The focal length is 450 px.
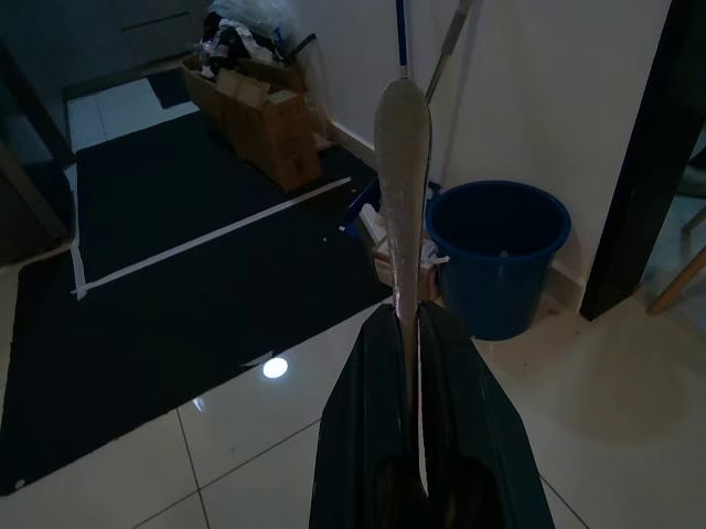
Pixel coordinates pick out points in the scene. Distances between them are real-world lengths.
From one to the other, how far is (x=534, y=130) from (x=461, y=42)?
25.1 centimetres

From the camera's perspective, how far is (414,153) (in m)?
0.112

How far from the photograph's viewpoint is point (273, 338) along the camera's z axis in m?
1.086

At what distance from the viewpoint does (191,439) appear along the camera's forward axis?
3.026ft

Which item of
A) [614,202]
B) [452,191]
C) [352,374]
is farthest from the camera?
[452,191]

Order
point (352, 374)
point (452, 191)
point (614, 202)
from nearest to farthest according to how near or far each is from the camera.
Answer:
point (352, 374)
point (614, 202)
point (452, 191)

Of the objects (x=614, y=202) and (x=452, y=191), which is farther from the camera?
(x=452, y=191)

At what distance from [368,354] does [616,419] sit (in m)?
0.932

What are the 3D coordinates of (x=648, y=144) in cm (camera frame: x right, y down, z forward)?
(46.8, -18.6, 73.9)

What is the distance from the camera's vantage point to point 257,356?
1052 millimetres

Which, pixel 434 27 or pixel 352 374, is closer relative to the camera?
pixel 352 374

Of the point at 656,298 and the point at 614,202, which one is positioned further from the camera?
the point at 656,298

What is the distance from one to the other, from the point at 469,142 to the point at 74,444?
1104mm

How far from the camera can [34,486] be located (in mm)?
898

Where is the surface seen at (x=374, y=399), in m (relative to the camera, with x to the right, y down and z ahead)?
(0.003, 0.023, 0.075)

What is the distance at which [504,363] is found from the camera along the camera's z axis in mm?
951

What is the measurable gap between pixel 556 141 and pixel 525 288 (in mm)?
289

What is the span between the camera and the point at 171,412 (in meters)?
0.973

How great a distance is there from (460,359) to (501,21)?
939 millimetres

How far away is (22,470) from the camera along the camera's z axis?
3.047ft

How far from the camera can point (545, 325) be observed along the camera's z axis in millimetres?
1008

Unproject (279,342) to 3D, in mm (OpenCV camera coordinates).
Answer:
(-184, 195, 1078)

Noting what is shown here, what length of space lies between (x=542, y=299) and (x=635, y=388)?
0.863ft
